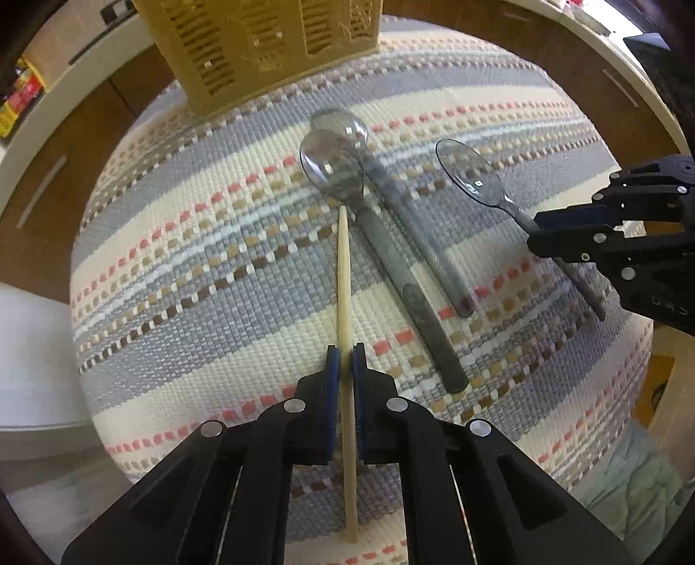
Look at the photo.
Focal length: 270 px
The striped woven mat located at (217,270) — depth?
It's about 5.6 inches away.
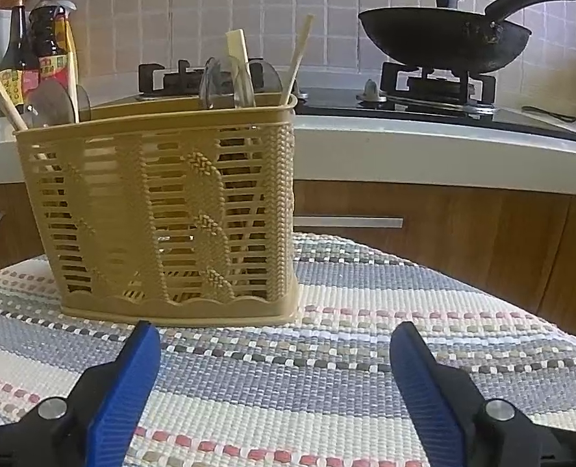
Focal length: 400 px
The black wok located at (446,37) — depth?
It's about 20.4 inches away.
